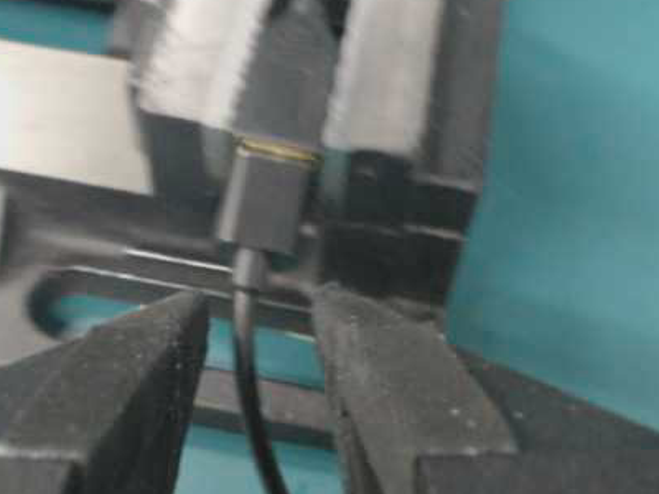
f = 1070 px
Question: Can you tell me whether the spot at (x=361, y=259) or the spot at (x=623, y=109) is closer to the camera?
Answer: The spot at (x=361, y=259).

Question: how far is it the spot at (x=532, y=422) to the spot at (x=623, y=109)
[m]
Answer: 0.192 metres.

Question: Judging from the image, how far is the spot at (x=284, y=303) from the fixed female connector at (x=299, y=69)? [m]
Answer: 0.052 metres.

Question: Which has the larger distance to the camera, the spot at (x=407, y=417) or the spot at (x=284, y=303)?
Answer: The spot at (x=284, y=303).

